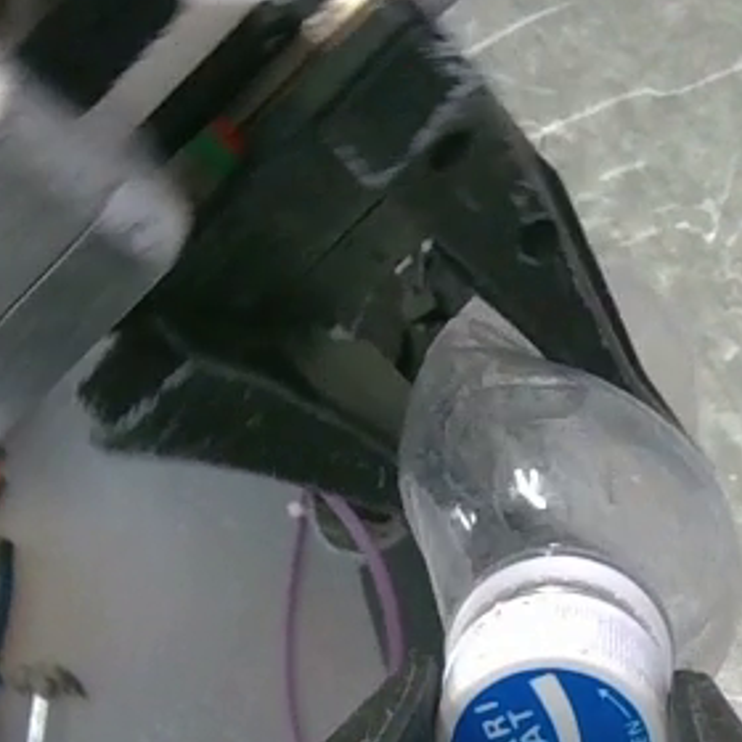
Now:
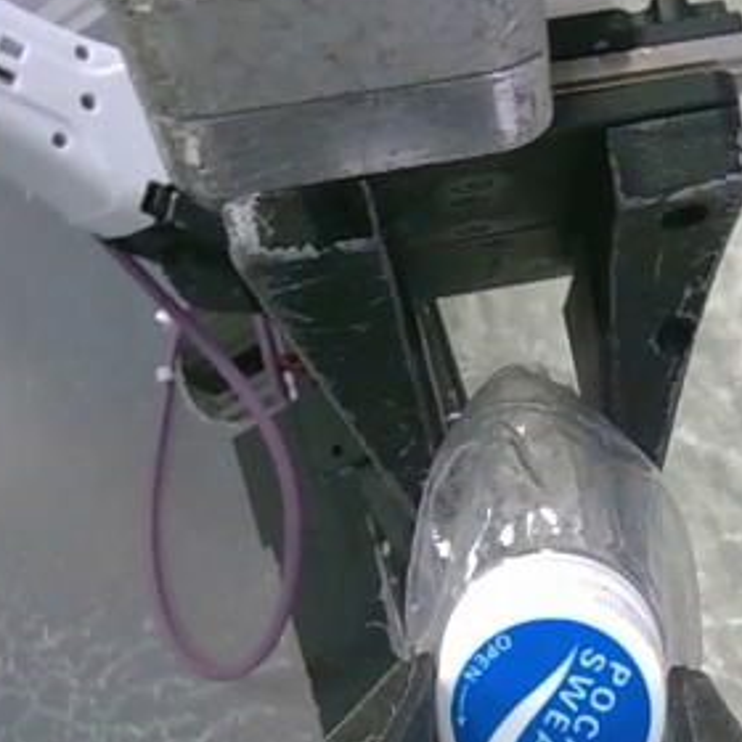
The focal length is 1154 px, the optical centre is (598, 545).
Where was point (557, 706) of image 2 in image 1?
moved
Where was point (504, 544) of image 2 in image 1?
moved
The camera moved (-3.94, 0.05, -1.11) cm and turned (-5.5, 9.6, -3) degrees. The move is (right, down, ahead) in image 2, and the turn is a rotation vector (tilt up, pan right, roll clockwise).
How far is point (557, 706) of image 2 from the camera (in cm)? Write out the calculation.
Match in image 1: it moved, so can't triangulate
Depth ≈ 13.9 cm
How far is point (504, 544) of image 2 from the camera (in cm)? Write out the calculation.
Match in image 1: it moved, so can't triangulate
Depth ≈ 17.1 cm
